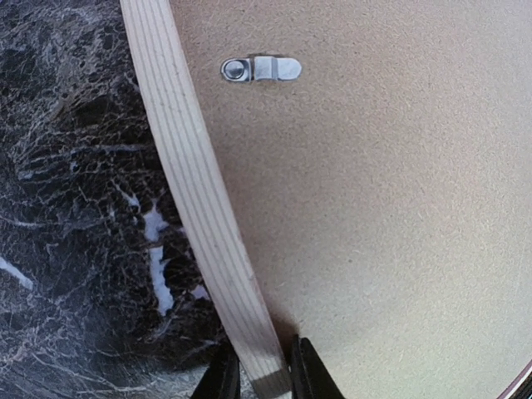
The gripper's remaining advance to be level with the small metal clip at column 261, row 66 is 0.038 m.
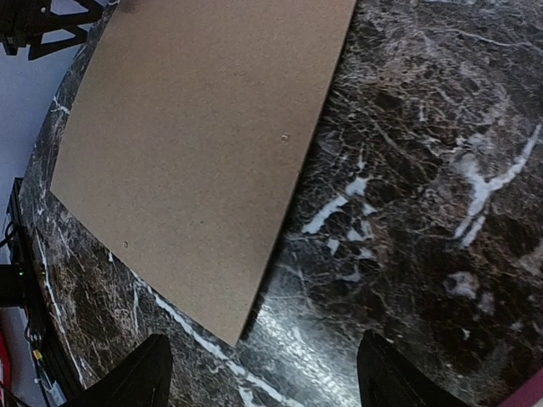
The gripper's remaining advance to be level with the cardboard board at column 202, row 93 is 0.129 m.
